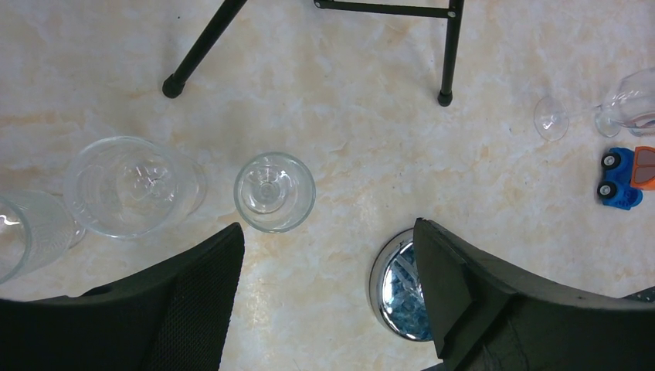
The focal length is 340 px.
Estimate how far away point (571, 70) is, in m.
0.523
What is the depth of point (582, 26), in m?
0.531
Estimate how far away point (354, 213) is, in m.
0.417
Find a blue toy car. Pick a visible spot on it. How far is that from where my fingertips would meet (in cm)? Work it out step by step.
Where the fingertips would meet: at (333, 229), depth ≈ 14.9 cm
Blue toy car: at (619, 196), depth ≈ 51.4 cm
Forward = object depth - fingertip depth = 51.4 - 14.9 = 36.5 cm
Right of the fingertips ≈ 44.7 cm
Down from the fingertips ≈ -0.2 cm
Total distance = √(forward² + right² + down²) = √(36.5² + 44.7² + (-0.2)²) = 57.7 cm
